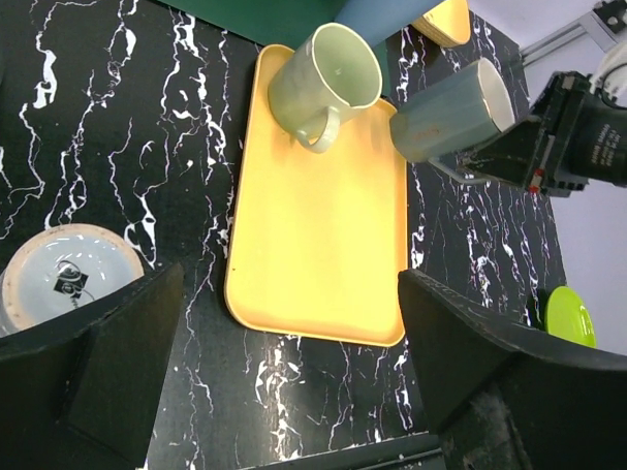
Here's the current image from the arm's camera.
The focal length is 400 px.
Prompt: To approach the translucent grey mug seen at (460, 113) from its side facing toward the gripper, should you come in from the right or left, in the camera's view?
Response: Left.

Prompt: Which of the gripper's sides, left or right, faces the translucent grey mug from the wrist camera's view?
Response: Right.

